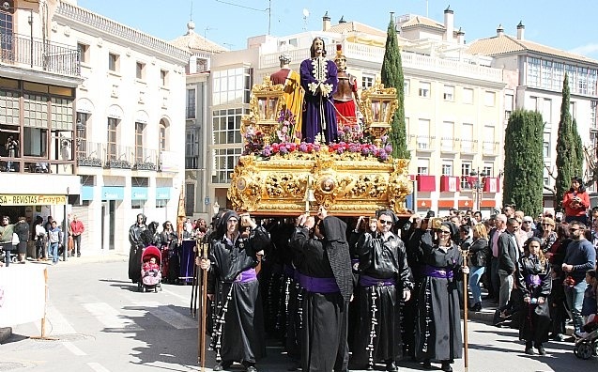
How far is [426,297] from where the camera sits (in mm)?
9805

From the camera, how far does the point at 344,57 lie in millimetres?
11688

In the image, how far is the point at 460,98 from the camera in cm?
4994

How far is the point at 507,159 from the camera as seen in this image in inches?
1829

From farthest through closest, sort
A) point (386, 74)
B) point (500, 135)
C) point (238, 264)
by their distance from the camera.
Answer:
point (500, 135)
point (386, 74)
point (238, 264)

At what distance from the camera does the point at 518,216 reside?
570 inches

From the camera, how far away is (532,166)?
45.6 m

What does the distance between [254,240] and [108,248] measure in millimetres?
24636

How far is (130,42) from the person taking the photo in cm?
3403

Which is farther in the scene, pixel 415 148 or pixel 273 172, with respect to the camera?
pixel 415 148

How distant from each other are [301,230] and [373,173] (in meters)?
1.63

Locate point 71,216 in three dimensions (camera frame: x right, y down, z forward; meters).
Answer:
(-8.87, 1.19, 30.11)

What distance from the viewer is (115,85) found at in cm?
3284

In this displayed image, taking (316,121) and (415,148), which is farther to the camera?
(415,148)

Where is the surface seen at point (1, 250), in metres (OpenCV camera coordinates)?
(-8.46, 1.83, 21.94)

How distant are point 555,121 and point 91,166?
124ft

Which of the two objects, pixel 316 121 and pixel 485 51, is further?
pixel 485 51

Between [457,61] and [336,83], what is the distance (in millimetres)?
40810

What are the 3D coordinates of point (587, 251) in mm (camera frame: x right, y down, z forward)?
(4060, 919, 10867)

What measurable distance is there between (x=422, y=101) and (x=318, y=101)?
37477mm

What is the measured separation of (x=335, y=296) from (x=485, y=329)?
4.63m

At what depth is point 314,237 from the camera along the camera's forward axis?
916 cm

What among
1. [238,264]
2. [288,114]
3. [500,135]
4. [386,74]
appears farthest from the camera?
[500,135]
